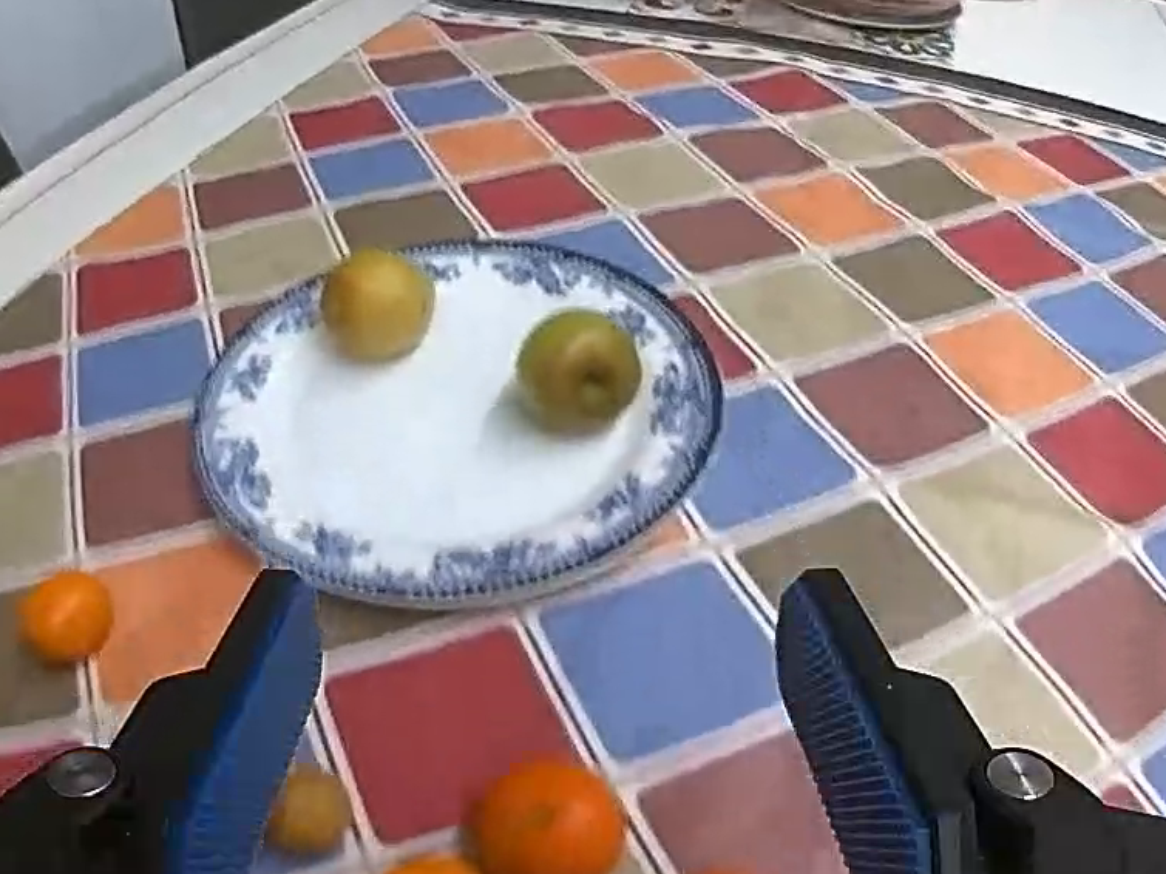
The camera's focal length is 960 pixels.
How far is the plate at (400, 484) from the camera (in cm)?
39.1
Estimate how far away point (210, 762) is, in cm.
8.4
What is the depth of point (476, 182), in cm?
56.2
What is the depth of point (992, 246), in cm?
50.2
